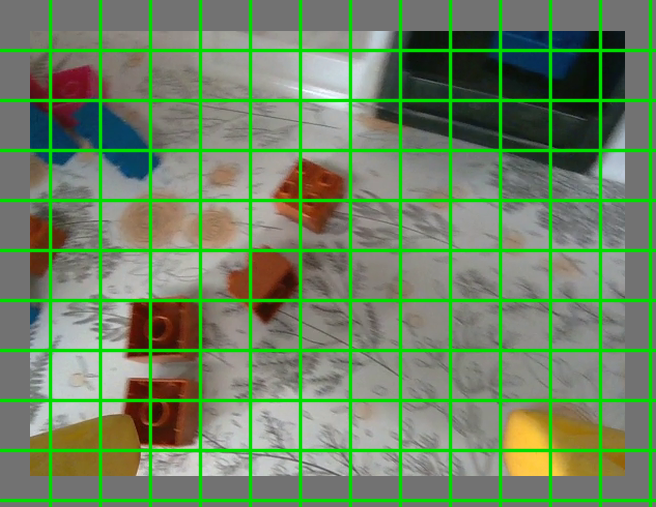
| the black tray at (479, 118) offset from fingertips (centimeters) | right 8.8, then up 5.9, then forward 16.2 |
